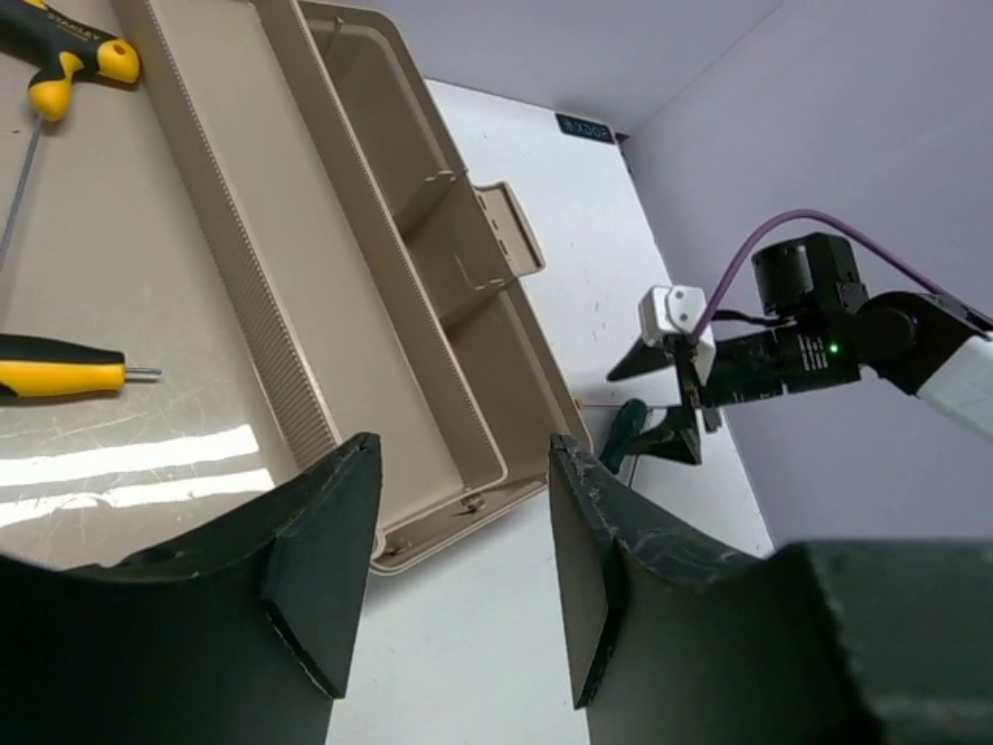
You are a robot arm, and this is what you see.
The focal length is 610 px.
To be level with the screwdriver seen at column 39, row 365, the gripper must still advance 0.053m.
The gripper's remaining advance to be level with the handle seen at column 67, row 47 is 0.186m.
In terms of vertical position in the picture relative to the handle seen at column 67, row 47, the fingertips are further down.
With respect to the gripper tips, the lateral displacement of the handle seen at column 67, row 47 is 0.172m to the left.
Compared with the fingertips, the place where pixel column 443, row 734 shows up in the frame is lower.
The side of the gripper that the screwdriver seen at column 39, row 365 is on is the left.
